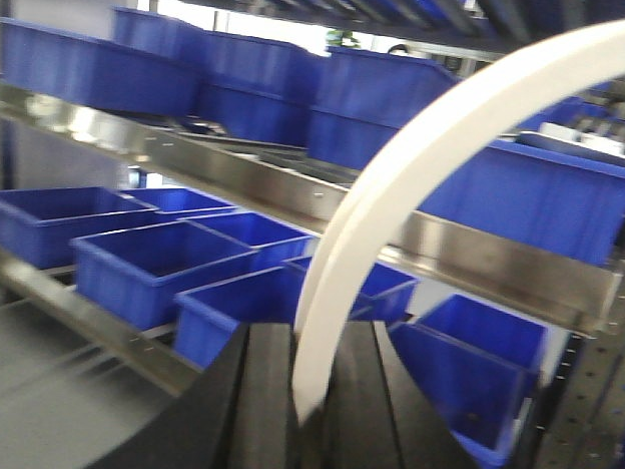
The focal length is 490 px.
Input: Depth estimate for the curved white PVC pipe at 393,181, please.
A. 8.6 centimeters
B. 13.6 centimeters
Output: A. 8.6 centimeters
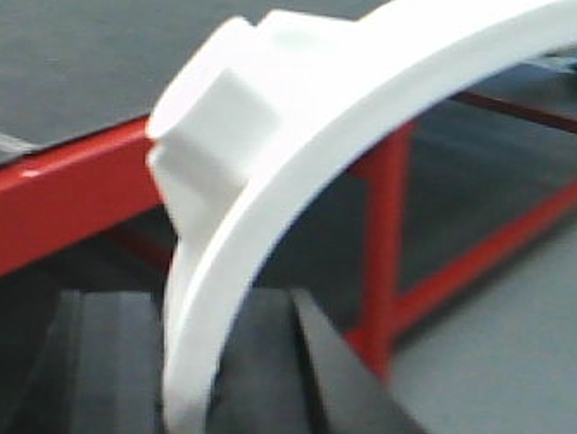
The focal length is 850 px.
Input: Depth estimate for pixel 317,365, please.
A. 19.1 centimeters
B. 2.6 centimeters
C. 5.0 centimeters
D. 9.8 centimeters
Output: D. 9.8 centimeters
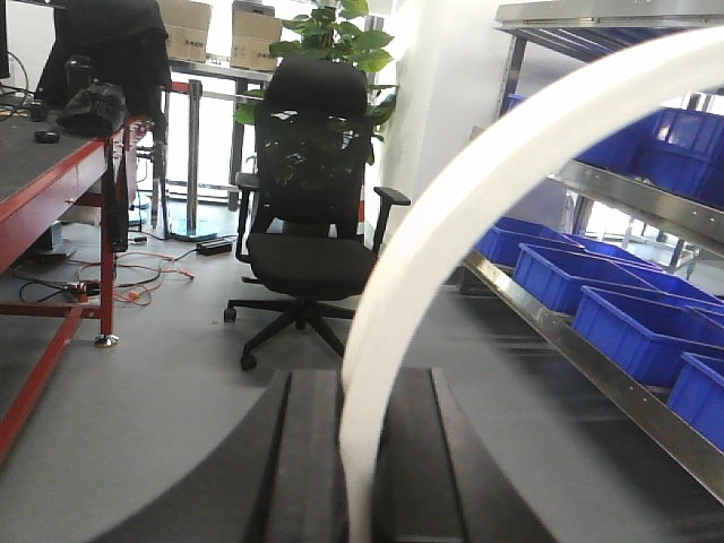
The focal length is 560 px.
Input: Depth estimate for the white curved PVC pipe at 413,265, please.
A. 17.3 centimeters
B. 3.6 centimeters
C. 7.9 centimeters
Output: C. 7.9 centimeters
